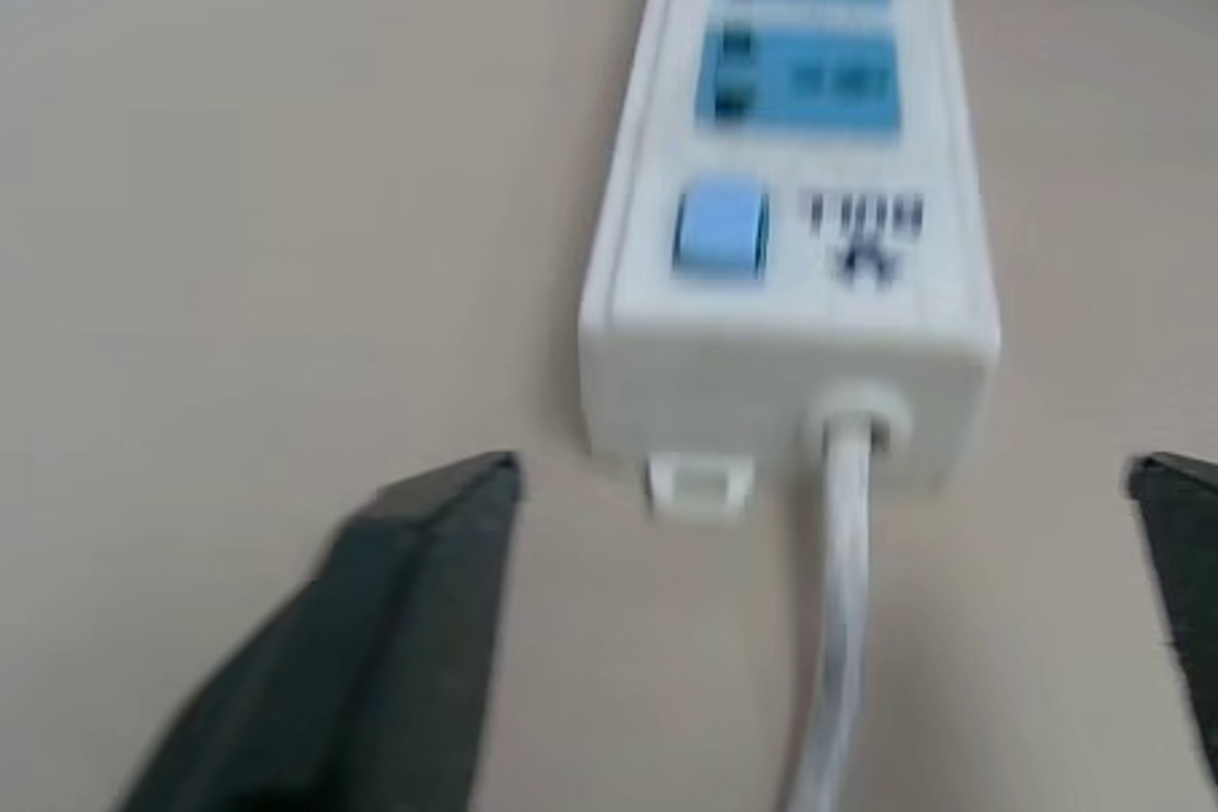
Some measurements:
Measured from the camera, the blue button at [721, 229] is 0.14 m away.
